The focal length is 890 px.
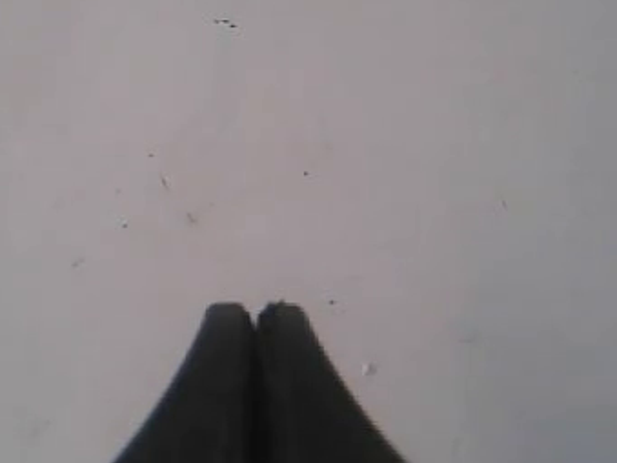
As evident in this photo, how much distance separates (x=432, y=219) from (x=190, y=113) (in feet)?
0.259

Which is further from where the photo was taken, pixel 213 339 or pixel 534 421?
pixel 534 421

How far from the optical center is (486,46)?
0.857 feet

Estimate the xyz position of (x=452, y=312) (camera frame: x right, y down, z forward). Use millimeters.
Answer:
(33, 19, 217)

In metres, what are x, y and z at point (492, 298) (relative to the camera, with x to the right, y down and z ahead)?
(0.043, 0.015, 0.218)

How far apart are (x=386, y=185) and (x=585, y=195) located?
0.160ft

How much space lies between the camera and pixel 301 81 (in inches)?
10.34

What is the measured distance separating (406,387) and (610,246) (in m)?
0.060

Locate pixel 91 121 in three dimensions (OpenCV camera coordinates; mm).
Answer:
(-65, -33, 264)

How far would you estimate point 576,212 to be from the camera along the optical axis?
0.227 metres

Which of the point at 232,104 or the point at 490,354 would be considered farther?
the point at 232,104

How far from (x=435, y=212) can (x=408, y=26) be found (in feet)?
0.224

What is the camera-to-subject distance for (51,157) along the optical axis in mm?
258

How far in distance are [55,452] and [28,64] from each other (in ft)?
0.429

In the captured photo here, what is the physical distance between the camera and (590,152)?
23.7 centimetres

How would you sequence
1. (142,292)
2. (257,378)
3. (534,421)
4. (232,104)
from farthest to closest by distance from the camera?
(232,104)
(142,292)
(534,421)
(257,378)

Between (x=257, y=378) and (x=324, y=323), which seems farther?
(x=324, y=323)

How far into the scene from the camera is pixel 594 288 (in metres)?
0.216

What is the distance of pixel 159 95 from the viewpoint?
10.49 inches

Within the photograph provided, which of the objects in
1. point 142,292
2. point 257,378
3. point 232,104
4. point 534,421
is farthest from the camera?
point 232,104

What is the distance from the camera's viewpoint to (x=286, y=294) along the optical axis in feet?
0.736

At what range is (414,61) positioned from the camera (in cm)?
26.2

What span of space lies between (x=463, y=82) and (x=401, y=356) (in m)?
0.085
